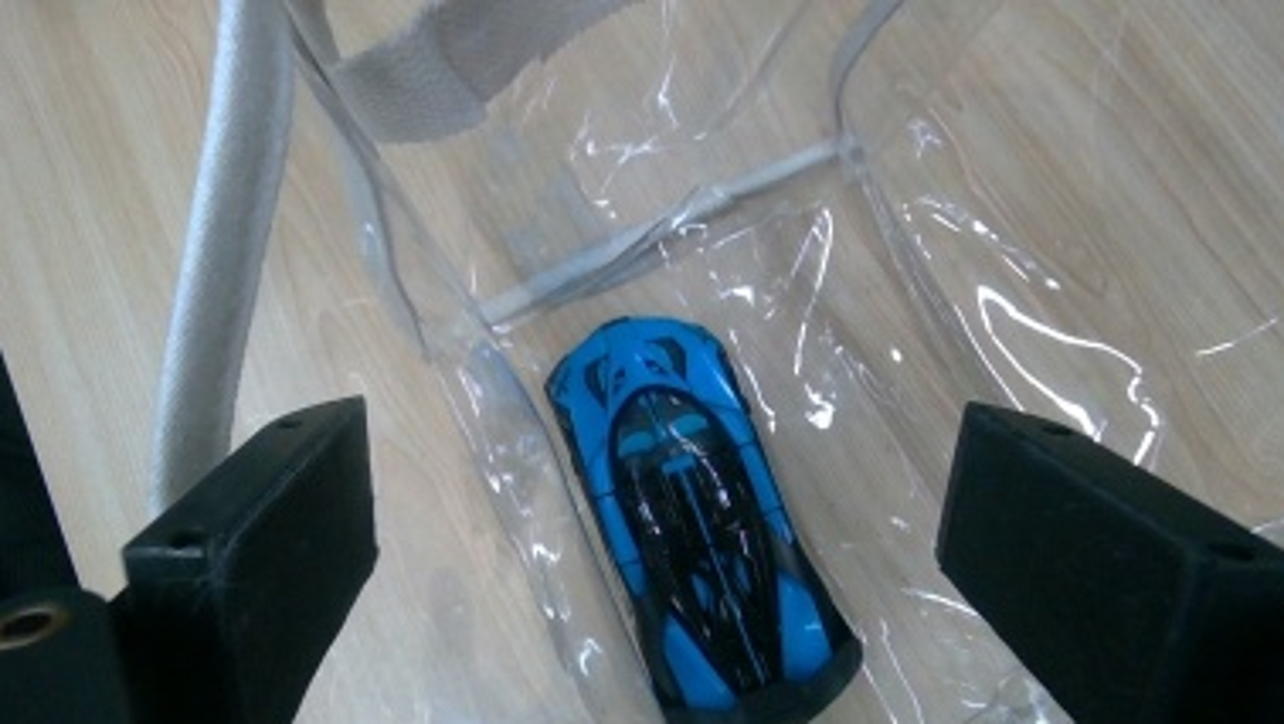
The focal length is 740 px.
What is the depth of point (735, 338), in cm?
29.8
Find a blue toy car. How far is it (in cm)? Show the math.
Position in the image: (742, 630)
Endpoints: (614, 563), (775, 490)
Size in pixels = sqrt((775 - 614)**2 + (563 - 490)**2) = 177 px
Physical size ~ 6.2 cm
Distance from the camera = focal length * physical size / size in pixels = 740 * 6.2 / 177 = 25.9 cm
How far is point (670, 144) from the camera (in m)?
0.32
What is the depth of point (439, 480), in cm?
28.6
